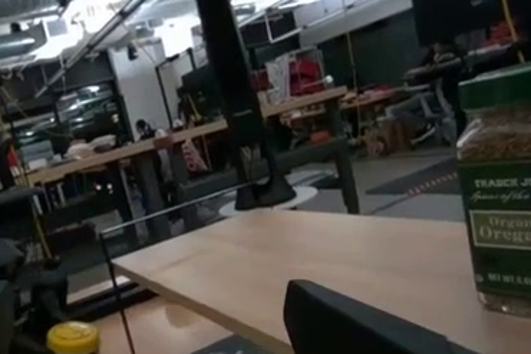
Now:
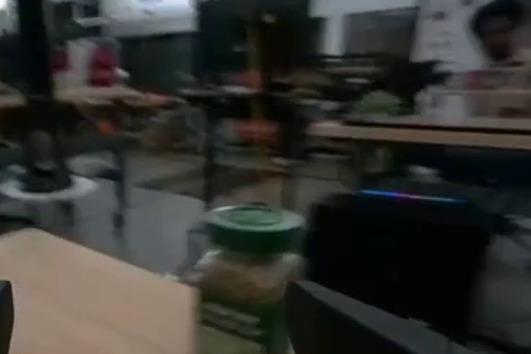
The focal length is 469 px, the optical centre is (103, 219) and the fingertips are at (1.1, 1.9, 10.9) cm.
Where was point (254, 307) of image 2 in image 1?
out of view
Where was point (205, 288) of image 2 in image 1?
[468, 164]
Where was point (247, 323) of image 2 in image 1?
out of view
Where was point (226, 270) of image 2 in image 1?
[494, 133]
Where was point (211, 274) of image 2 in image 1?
[474, 148]
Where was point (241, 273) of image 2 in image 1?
[519, 129]
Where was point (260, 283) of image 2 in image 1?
out of view
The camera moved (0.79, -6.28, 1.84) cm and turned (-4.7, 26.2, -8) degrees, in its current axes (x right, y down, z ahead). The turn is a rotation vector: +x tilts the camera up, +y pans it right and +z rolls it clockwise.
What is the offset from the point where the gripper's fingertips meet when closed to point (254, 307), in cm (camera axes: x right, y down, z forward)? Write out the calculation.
Same point in image 1: out of view, so can't triangulate
Depth by eye ≈ 22.0 cm
Right of the camera = (x − centre x) × depth ÷ focal length = (254 − 103) × 22.0 ÷ 469 = 7.1 cm
Down from the camera = (y − centre y) × depth ÷ focal length = (307 − 219) × 22.0 ÷ 469 = 4.1 cm
Offset = (right, down, depth) − fingertips = (7.1, 4.1, 22.0) − (1.1, 1.9, 10.9) = (6.0, 2.2, 11.1) cm
If I closed now, would that point be between the fingertips? no
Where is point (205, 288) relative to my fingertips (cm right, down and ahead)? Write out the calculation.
Same point in image 1: (468, 164)
Lens distortion: small
Corrected for the turn = (468, 164) rotated by (4.7, -26.2, 8) degrees = (207, 167)
Shift in y = 167 − 288 = -121 px
Pixels from centre = 167 − 219 = -52 px
Depth = (focal length × move down − pixels from centre × move ahead) ÷ shift = (469 × (-6.28) − (-52) × 1.84) ÷ (-121) = (-2945.32 − (-95.68)) ÷ (-121) = -2849.64 ÷ (-121) = 23.6 cm
Right of the camera = (x − centre x) × depth ÷ focal length = (205 − 103) × 23.6 ÷ 469 = 5.1 cm
Down from the camera = (y − centre y) × depth ÷ focal length = (288 − 219) × 23.6 ÷ 469 = 3.5 cm
Offset = (right, down, depth) − fingertips = (5.1, 3.5, 23.6) − (1.1, 1.9, 10.9) = (4.0, 1.6, 12.7) cm
If I closed now, would that point be between the fingertips? no
